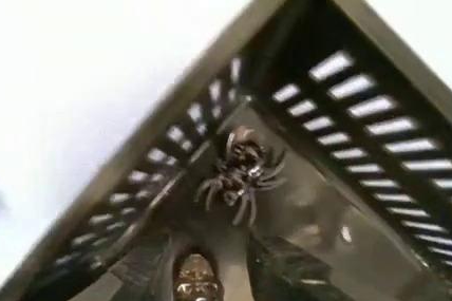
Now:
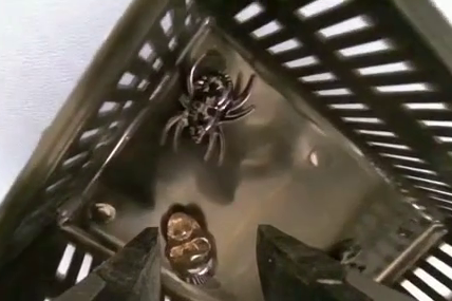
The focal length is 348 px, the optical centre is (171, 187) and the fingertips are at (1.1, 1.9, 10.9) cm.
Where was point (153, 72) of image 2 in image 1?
[197, 136]
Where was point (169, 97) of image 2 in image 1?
[206, 163]
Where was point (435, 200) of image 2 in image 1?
out of view
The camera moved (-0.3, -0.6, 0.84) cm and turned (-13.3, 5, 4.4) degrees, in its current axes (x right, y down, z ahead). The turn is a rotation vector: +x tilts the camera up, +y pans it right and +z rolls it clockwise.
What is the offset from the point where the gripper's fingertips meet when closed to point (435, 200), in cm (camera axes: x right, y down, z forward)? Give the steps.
In image 1: out of view, so can't triangulate
Depth ≈ 11.6 cm
Right of the camera ≈ 9.0 cm
Down from the camera ≈ 0.4 cm
From the fingertips = (right, down, depth) − fingertips = (9.0, 0.4, 11.6) − (1.1, 1.9, 10.9) = (7.9, -1.5, 0.7) cm
Between the fingers? no
